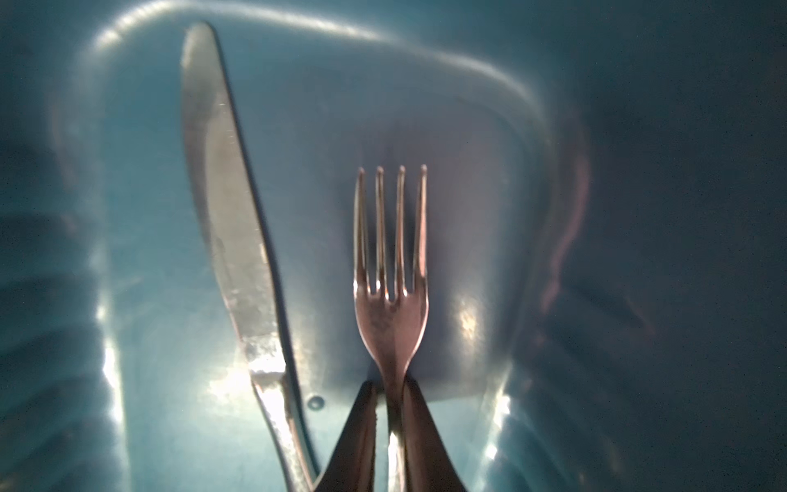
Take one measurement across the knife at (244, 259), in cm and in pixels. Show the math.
Physical size ≈ 1.8 cm
Edge pixels: (212, 267), (267, 254)
Size in pixels = √((267 - 212)² + (267 - 254)²) = 57 px
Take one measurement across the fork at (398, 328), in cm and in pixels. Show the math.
Physical size ≈ 2.0 cm
Edge pixels: (359, 329), (424, 328)
Size in pixels = √((424 - 359)² + (329 - 328)²) = 65 px
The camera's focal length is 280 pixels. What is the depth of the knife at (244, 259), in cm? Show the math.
Depth = focal length × physical size / size in pixels = 280 × 1.8 / 57 = 8.8 cm
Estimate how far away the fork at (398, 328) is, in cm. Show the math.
Depth = focal length × physical size / size in pixels = 280 × 2.0 / 65 = 8.6 cm
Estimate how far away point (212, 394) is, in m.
0.096
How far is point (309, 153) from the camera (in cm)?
7.8
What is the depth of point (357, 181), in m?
0.080
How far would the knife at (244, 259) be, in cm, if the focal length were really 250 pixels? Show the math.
Depth = focal length × physical size / size in pixels = 250 × 1.8 / 57 = 7.9 cm
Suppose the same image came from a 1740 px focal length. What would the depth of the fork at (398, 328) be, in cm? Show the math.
Depth = focal length × physical size / size in pixels = 1740 × 2.0 / 65 = 53.5 cm
